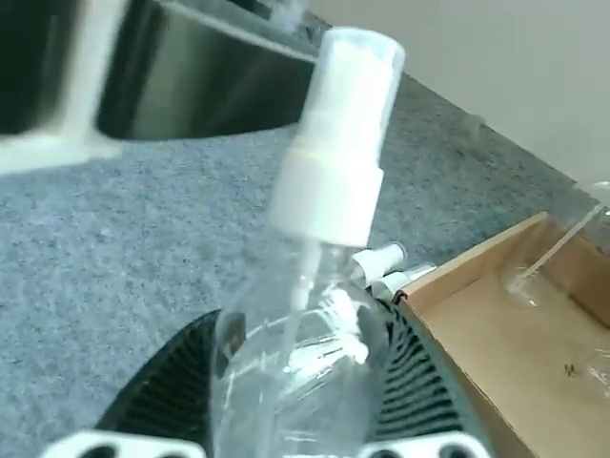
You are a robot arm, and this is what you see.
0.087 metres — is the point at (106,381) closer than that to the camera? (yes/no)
No.
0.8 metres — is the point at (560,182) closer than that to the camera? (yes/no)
Yes.
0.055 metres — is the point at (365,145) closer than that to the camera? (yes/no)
No.
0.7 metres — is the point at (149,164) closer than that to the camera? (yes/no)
Yes.
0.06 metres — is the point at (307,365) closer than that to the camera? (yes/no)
No.
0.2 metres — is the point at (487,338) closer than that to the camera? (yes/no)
No.
